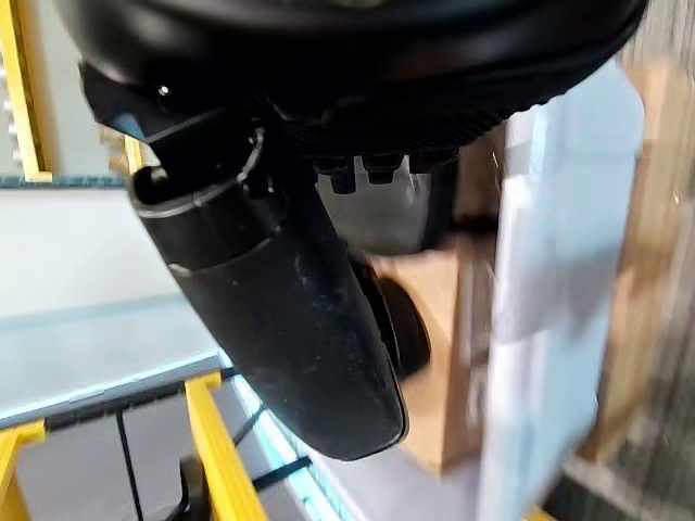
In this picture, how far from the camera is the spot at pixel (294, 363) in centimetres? 7.4 cm
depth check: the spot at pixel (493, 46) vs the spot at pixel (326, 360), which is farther The spot at pixel (326, 360)
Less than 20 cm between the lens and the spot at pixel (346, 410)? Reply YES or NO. YES
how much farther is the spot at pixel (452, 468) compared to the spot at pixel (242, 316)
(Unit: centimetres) 31.7 cm
